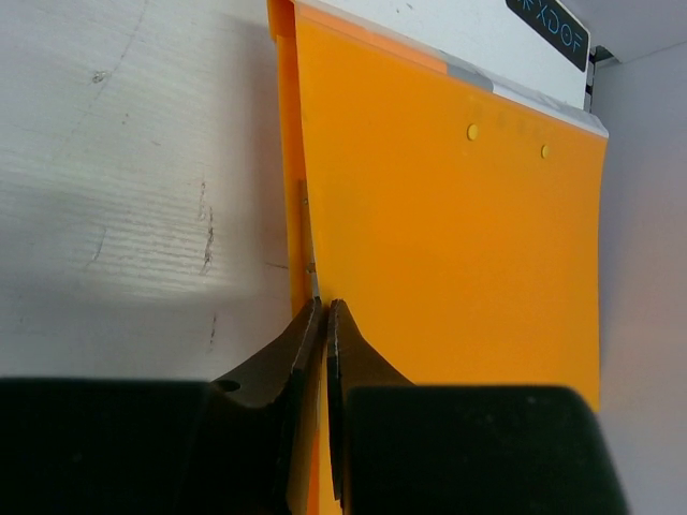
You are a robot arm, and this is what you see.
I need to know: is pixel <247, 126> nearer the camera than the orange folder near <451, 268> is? Yes.
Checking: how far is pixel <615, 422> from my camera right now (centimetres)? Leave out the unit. 34.0
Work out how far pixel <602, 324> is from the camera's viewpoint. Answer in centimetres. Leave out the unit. 35.8
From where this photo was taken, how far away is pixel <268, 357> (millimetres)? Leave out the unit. 92
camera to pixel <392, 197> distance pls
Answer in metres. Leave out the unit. 0.190
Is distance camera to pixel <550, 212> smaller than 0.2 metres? No.
